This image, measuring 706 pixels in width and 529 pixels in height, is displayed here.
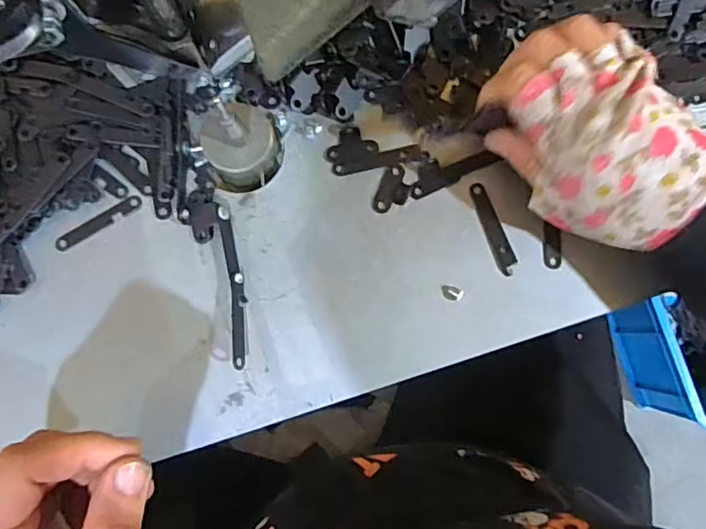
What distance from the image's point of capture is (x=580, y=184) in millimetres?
267

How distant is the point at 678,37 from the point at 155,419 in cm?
36.3

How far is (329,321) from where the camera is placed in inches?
12.47

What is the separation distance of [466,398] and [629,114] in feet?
1.002

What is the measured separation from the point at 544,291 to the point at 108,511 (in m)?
0.234

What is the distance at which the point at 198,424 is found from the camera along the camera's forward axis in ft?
1.021

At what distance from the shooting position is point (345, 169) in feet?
1.071

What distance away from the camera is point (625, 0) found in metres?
0.335

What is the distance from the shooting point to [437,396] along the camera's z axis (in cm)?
52.5

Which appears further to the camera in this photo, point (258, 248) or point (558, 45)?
point (258, 248)

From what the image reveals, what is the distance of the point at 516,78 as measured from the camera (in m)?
0.277

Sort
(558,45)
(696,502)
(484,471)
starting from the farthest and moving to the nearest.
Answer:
1. (696,502)
2. (484,471)
3. (558,45)

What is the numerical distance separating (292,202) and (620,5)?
0.221 meters

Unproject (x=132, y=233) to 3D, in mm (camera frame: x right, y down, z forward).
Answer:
(-123, -17, 323)

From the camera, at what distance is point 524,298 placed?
316 mm

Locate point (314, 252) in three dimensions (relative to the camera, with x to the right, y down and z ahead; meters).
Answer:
(-0.021, -0.007, 0.320)

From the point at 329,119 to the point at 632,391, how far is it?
101.7 centimetres

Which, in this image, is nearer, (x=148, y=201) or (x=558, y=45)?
(x=558, y=45)

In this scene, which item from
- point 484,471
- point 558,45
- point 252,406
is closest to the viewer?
point 558,45

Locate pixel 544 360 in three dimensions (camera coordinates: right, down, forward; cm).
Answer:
(16.3, 8.2, 49.2)

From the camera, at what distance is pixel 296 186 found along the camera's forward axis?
1.069ft

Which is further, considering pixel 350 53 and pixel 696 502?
pixel 696 502

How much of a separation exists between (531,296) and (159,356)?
20.7 centimetres
